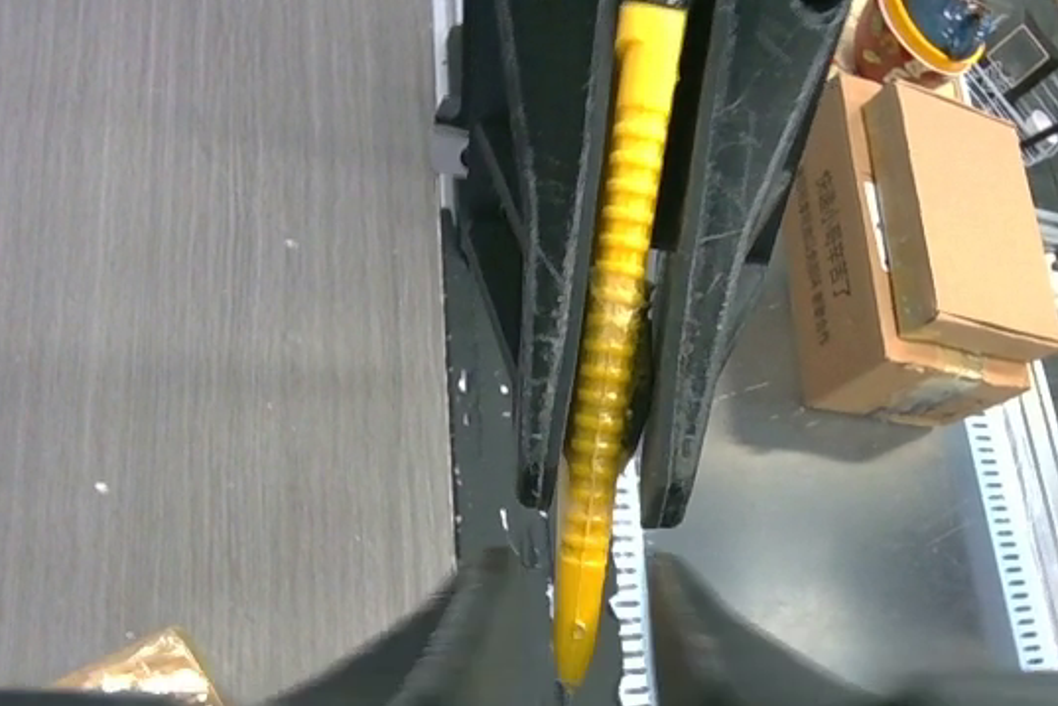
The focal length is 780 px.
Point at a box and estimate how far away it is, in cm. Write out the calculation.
Pixel: (958, 210)
Edge pixels: (933, 93), (985, 354)
Size in the image = sqrt((985 - 933)^2 + (354 - 93)^2) = 266 px
Real size ≈ 20.8 cm
Depth = focal length * real size / size in the image = 780 * 20.8 / 266 = 61.0 cm
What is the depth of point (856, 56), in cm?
72.4
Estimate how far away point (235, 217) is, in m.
0.48
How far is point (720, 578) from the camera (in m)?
0.54
